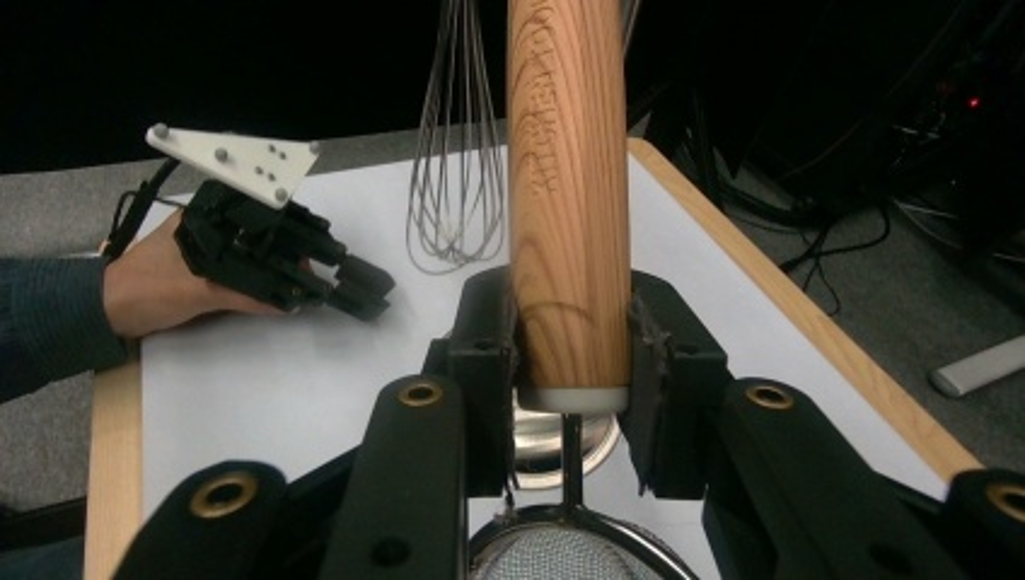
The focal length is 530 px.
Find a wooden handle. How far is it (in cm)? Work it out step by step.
Position in the image: (566, 90)
Edges: (510, 207), (626, 205)
Size in pixels = √((626 - 510)² + (207 - 205)²) = 116 px
Real size ≈ 2.1 cm
Depth = focal length × real size / size in pixels = 530 × 2.1 / 116 = 9.6 cm
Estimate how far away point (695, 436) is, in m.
0.077
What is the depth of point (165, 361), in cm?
36.7
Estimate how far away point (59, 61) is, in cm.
103.0
